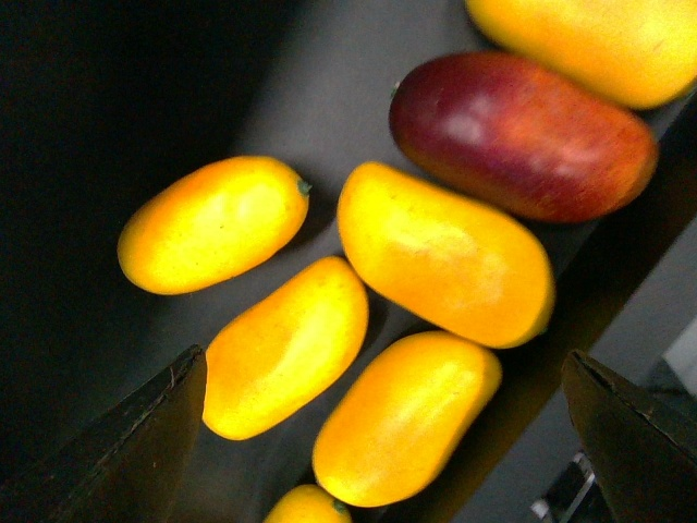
| 3D dist the yellow mango at pixel (x=405, y=418) to the red mango at pixel (x=523, y=135) | 14 centimeters. |
| the yellow mango at pixel (x=405, y=418) long side | 11 centimeters. |
| the yellow mango at pixel (x=405, y=418) est. width | 6 centimeters. |
| further back: the yellow mango at pixel (x=405, y=418) or the red mango at pixel (x=523, y=135) | The yellow mango. |
